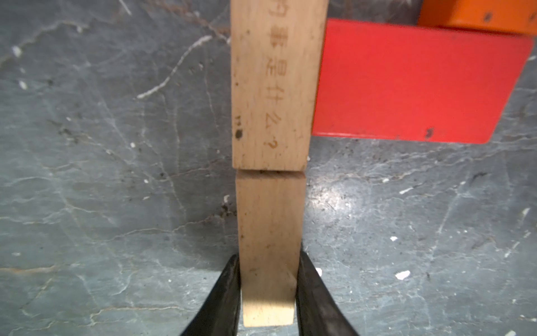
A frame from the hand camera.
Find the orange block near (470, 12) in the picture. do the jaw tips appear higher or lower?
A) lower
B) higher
A
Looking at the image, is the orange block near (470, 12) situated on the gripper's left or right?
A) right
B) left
A
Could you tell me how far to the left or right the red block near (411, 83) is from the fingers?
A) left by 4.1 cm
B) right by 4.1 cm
B
